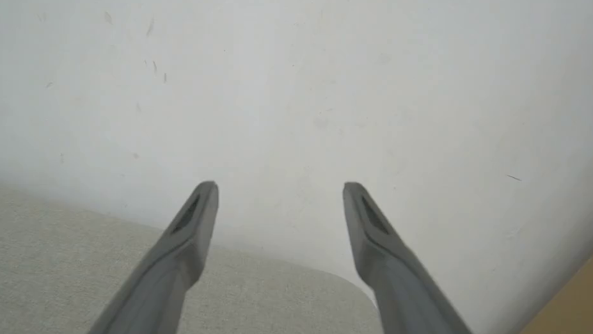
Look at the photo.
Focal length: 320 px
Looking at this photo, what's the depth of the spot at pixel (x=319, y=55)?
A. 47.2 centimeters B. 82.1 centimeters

A.

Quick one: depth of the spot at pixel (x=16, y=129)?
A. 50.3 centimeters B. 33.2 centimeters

A.

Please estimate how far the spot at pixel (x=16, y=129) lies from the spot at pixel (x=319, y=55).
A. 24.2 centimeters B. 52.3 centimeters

B.

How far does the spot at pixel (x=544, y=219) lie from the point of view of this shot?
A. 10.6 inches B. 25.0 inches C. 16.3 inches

B.

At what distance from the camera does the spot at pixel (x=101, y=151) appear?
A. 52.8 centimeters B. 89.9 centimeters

A.

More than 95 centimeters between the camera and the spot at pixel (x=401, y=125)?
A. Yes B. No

B.

